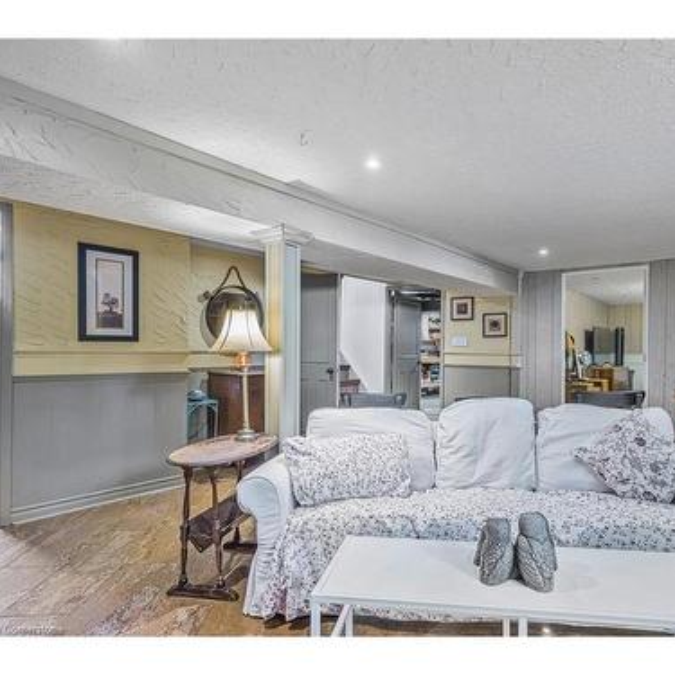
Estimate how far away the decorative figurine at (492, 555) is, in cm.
154.1
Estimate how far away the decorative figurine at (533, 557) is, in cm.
151.2
